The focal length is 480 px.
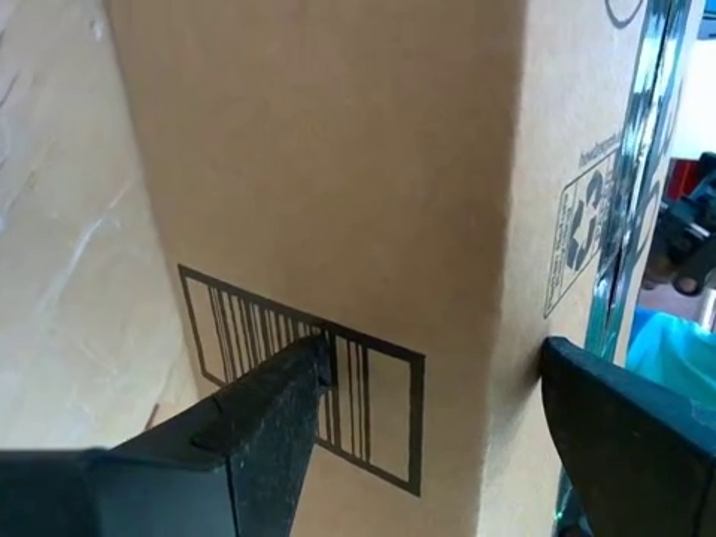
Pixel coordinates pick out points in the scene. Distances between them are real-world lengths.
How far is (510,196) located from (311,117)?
0.035 m

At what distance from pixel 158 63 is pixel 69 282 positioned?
5.1 cm

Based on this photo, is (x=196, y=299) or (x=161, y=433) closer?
(x=161, y=433)

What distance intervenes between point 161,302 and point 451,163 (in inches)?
3.65

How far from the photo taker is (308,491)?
12.6 cm

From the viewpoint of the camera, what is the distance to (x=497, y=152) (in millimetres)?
65

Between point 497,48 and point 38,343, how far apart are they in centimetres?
10.7

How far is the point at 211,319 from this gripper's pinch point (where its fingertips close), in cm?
5.3

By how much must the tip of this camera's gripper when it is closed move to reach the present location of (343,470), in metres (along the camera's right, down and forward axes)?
(-0.016, 0.027, 0.004)

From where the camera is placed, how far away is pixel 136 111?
0.357 feet

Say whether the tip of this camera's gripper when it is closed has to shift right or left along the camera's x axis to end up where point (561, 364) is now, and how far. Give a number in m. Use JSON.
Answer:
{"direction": "right", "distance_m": 0.024}

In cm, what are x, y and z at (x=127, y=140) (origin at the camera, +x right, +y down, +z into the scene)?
(-5.3, -2.9, 11.2)

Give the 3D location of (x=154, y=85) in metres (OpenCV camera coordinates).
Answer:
(-0.042, -0.038, 0.102)

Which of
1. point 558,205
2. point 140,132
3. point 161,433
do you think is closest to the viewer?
point 161,433

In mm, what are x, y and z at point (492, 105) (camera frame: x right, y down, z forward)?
(18, -21, 63)

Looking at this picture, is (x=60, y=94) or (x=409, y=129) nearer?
(x=409, y=129)

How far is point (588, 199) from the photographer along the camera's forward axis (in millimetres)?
98

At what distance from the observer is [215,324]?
0.123 m

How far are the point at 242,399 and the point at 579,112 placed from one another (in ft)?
0.235

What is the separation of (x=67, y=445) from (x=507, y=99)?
0.406 feet

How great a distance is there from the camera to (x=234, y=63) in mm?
86

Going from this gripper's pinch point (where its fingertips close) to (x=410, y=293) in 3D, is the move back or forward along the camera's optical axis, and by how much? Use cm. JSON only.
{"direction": "back", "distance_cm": 2.7}

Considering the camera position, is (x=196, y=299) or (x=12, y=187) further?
(x=196, y=299)

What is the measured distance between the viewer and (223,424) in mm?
65

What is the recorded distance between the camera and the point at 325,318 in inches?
3.84

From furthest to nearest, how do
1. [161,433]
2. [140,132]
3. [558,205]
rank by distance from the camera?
[140,132] > [558,205] > [161,433]

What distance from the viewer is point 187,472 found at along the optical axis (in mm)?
49
